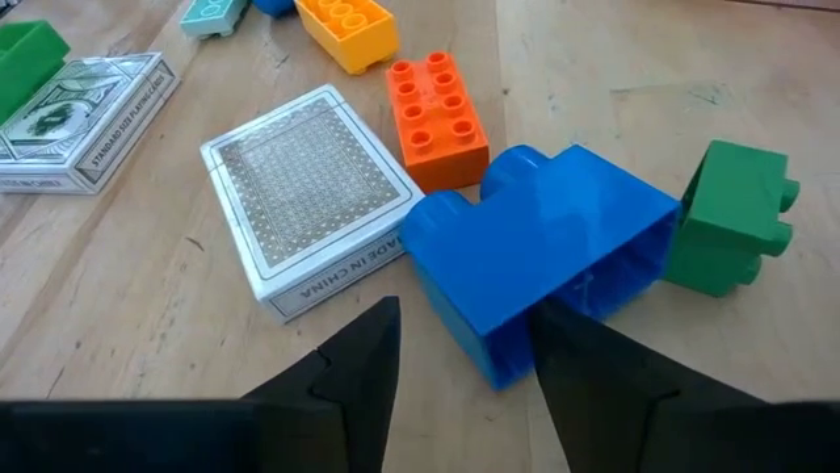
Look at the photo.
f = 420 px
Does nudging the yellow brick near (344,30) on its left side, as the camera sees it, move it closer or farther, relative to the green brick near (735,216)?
Closer.
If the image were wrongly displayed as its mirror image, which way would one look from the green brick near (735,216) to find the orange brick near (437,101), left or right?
Right.
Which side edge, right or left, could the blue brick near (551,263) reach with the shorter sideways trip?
Right.
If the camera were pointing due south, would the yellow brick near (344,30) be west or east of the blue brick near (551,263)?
East.
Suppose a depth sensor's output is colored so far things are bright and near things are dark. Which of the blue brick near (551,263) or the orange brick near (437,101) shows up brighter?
The orange brick.
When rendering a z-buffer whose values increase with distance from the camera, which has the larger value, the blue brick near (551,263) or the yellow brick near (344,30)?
The yellow brick.
